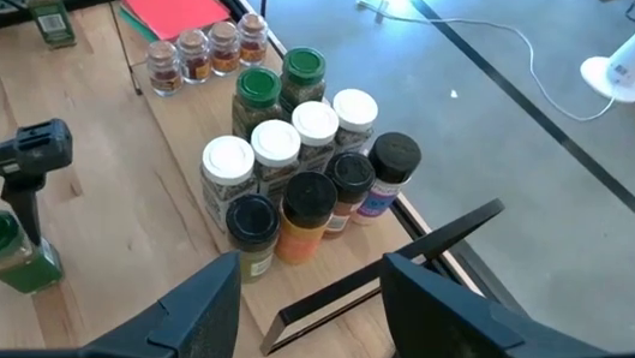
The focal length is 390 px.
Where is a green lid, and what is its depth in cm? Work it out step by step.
Location: (259, 85)
Opposite edges: (237, 87), (280, 87)
Size in pixels = 280 - 237 = 43 px
Physical size ≈ 4.2 cm
Distance from the camera = focal length * physical size / size in pixels = 390 * 4.2 / 43 = 38.1 cm
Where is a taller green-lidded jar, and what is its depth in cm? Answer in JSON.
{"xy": [24, 264], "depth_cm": 35.4}
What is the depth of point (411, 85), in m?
1.77
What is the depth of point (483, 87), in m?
1.80
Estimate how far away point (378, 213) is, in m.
0.42
